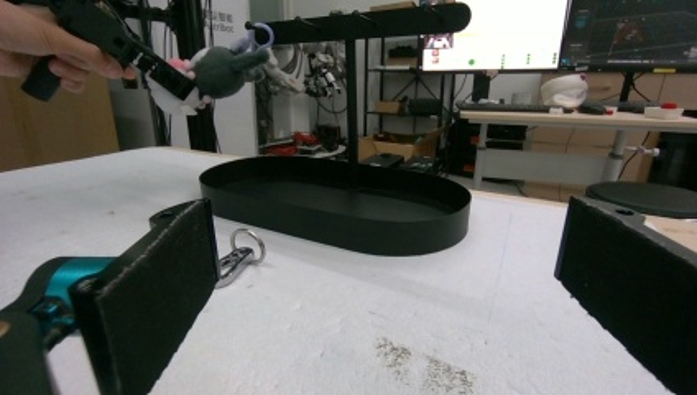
<question>Depth of the toy located at (x=221, y=68) from the viewer? Reply in plain English.</question>
<answer>Along the camera's viewing axis, the toy located at (x=221, y=68) is 38.3 centimetres out.</answer>
<question>Which one's further back, the black crossbar located at (x=362, y=20) or point (x=636, y=173)? Reply in plain English.</question>
<answer>Looking at the black crossbar located at (x=362, y=20) and point (x=636, y=173), the one further back is point (x=636, y=173).</answer>
<question>does point (x=64, y=252) sit further than 50 centimetres away from the lens
Yes or no?</question>
<answer>No.</answer>
<question>In this picture, how far from the camera is point (x=426, y=199)? Reply in plain English.</question>
<answer>Looking through the camera, point (x=426, y=199) is about 40.4 centimetres away.</answer>
